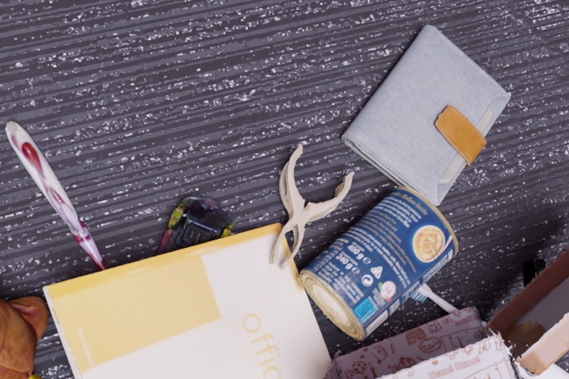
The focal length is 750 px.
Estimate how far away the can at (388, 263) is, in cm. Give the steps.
Endpoints: (327, 317), (444, 216)
Actual size ≈ 12.5 cm
Apparent size = sqrt((444 - 327)^2 + (317 - 216)^2) = 155 px
Depth = focal length * actual size / apparent size = 750 * 12.5 / 155 = 60.5 cm
